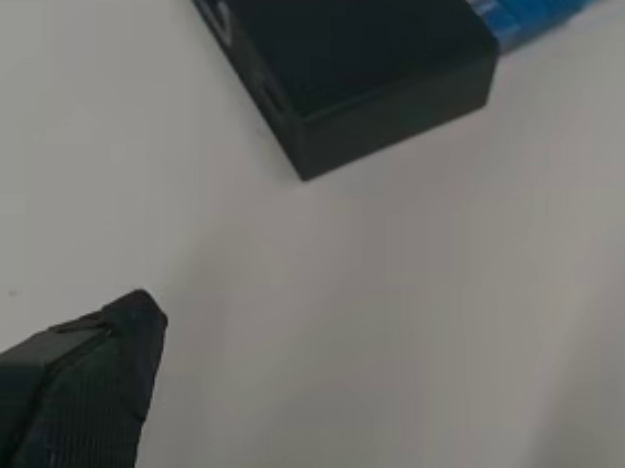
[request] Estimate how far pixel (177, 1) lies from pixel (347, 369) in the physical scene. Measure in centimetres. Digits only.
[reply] 9.5
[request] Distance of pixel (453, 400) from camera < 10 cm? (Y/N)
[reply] N
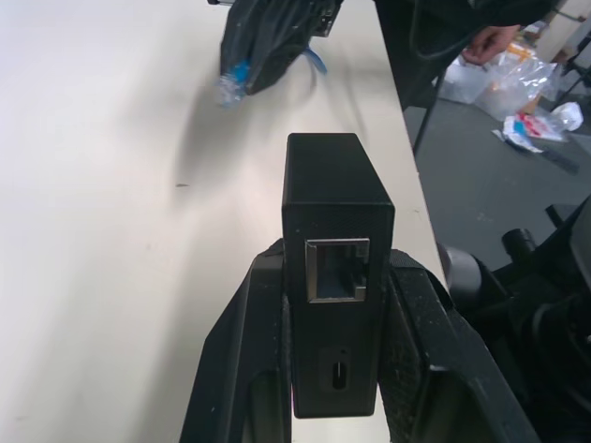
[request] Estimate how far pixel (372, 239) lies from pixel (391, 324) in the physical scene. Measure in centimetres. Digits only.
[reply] 1.8
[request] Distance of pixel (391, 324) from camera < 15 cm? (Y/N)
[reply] Y
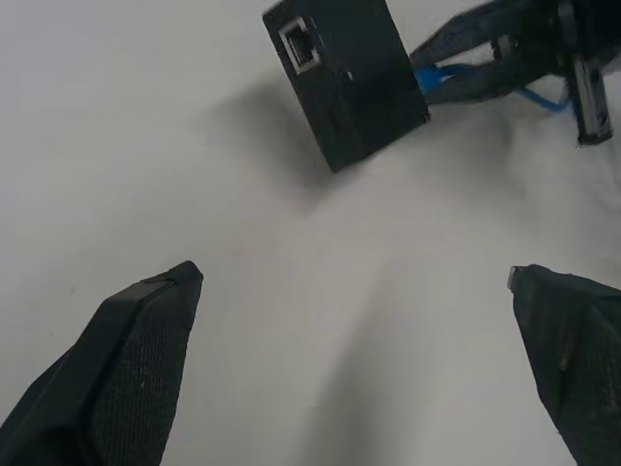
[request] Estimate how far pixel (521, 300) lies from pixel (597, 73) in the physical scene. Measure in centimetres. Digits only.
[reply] 15.2
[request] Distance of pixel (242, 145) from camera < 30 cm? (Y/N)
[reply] Y
